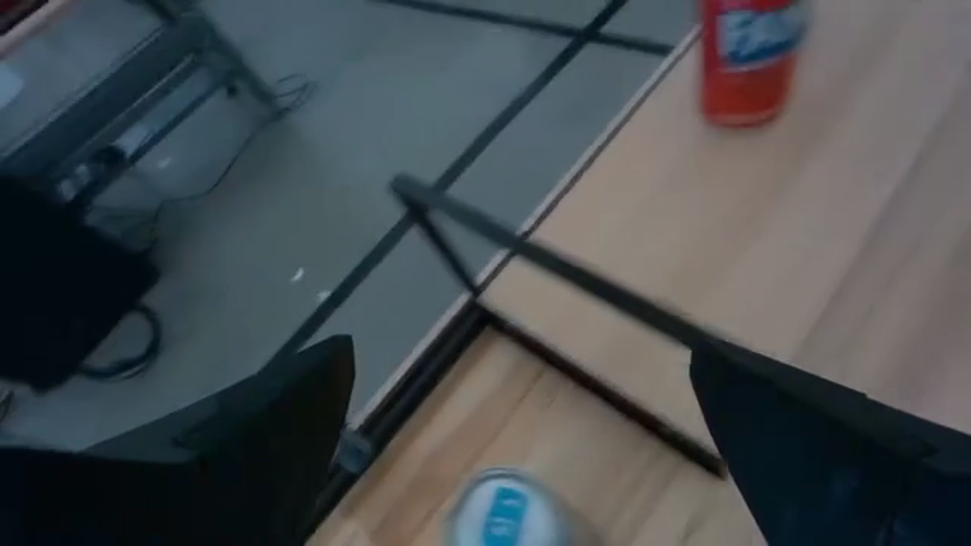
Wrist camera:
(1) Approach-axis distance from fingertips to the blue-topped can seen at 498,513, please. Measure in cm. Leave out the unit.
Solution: 5.9
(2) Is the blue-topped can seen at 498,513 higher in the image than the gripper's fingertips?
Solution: no
